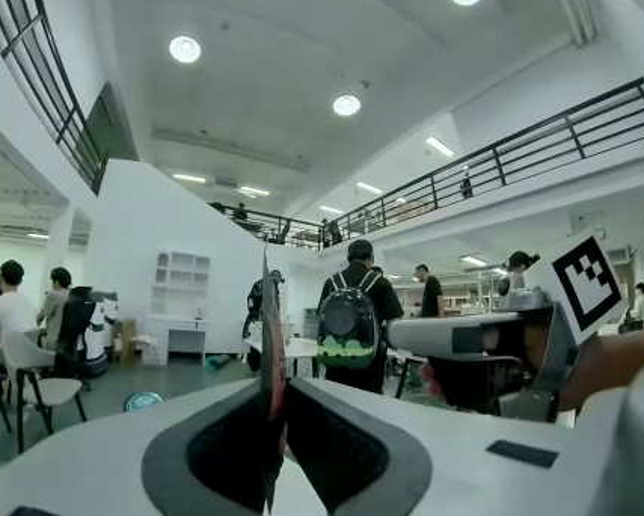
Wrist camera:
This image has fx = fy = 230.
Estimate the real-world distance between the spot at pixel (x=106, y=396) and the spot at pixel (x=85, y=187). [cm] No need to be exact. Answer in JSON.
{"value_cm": 326}
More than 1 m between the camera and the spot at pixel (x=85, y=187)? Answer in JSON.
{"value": true}
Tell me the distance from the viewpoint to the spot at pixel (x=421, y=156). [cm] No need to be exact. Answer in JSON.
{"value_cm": 725}
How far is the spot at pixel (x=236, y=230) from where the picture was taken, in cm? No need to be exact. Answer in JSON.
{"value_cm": 459}
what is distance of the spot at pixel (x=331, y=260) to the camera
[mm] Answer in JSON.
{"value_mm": 7612}
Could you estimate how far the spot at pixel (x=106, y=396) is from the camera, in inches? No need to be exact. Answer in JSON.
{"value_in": 63}
